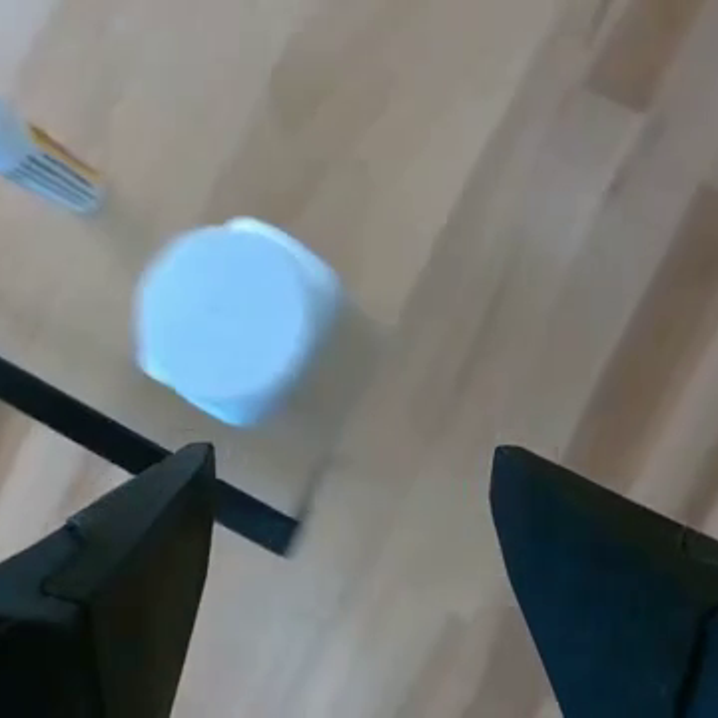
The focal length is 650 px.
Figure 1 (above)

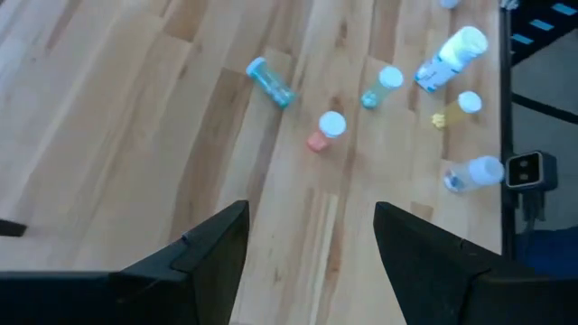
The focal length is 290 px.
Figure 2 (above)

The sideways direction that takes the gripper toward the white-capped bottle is right.
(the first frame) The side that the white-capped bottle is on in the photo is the left.
